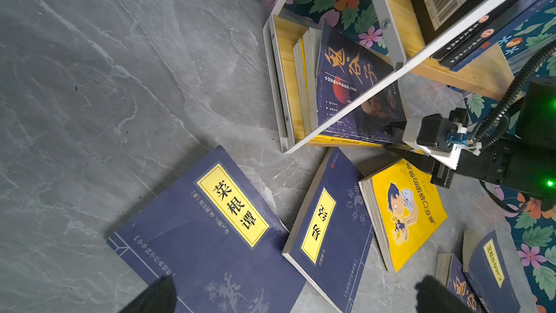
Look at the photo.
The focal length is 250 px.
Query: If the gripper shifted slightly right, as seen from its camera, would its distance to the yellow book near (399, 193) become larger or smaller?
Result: smaller
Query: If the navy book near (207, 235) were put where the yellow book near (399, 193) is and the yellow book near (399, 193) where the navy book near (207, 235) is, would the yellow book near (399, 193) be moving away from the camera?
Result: no
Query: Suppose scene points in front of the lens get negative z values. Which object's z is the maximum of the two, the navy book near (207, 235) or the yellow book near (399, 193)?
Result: the navy book
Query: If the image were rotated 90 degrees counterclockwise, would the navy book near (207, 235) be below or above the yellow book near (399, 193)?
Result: below
